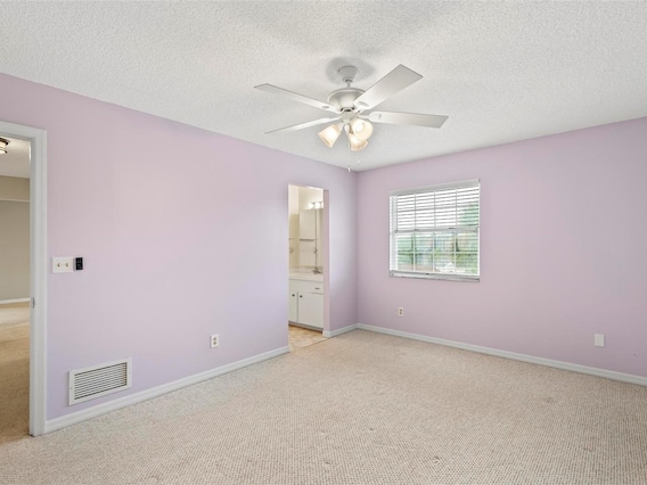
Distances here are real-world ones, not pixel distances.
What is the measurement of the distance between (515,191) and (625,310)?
60.7 inches

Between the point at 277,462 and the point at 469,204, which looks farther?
the point at 469,204

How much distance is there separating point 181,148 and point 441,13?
2523 mm

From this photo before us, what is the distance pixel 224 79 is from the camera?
246 cm

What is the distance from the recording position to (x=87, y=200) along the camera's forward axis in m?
2.78

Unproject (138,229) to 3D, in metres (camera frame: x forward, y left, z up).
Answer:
(3.07, 1.57, 0.11)

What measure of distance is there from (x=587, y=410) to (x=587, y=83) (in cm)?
244

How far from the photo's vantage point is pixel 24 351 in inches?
176

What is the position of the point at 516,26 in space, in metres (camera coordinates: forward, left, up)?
(1.80, -1.00, 1.12)

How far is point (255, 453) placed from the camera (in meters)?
2.22

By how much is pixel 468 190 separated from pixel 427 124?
2210 millimetres

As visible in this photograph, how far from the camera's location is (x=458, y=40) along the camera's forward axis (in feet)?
6.34

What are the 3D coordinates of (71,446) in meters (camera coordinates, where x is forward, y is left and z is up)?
(2.37, 1.64, -1.33)

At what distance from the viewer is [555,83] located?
243 centimetres

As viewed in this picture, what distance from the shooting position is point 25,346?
15.4 ft

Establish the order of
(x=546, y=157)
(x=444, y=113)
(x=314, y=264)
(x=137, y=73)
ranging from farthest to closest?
1. (x=314, y=264)
2. (x=546, y=157)
3. (x=444, y=113)
4. (x=137, y=73)

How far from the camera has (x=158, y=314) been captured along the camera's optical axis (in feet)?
10.5

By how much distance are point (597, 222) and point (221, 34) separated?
11.9 feet

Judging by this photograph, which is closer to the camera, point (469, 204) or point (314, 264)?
point (469, 204)

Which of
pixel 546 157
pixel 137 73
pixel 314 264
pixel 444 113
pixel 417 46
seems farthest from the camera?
pixel 314 264

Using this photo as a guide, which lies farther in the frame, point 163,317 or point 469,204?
point 469,204

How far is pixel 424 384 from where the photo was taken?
3260 millimetres

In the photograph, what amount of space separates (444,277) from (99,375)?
12.3ft
